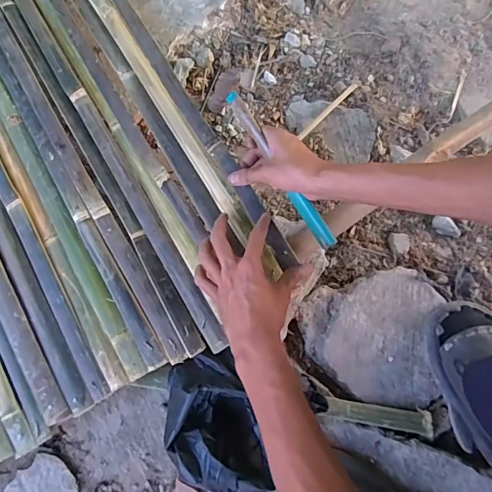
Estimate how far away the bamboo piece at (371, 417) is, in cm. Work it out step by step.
Edges: (326, 403), (433, 425)
Real size across the line of sight ~ 14.9 cm
Size in pixels = sqrt((433 - 326)**2 + (425 - 403)**2) = 109 px
Focal length ~ 410 px
Distance = focal length * real size / size in pixels = 410 * 14.9 / 109 = 56.0 cm
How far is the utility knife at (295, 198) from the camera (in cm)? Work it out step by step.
Edges: (228, 94), (331, 247)
Real size across the line of sight ~ 26.0 cm
Size in pixels = sqrt((331 - 228)**2 + (247 - 94)**2) = 184 px
Distance = focal length * real size / size in pixels = 410 * 26.0 / 184 = 57.9 cm
